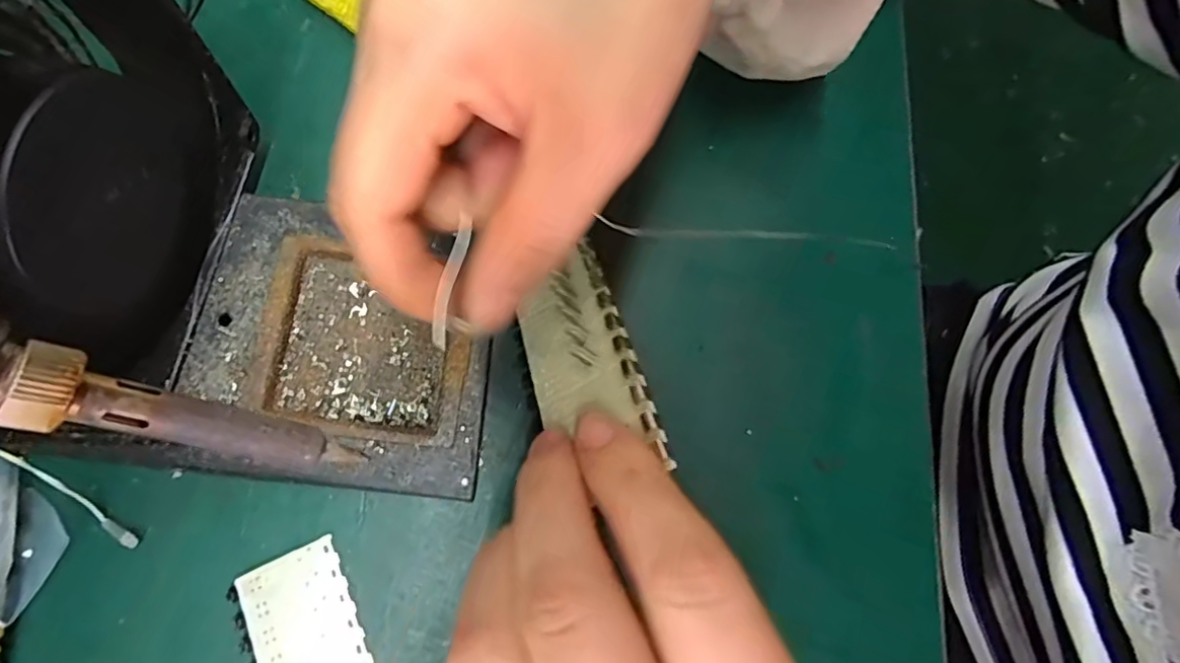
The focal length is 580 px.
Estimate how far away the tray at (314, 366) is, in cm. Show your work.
Edge pixels: (202, 304), (485, 403)
Real size ≈ 11.1 cm
Size in the image = √((485 - 202)² + (403 - 304)²) = 300 px
Distance from the camera = focal length · real size / size in the image = 580 · 11.1 / 300 = 21.5 cm
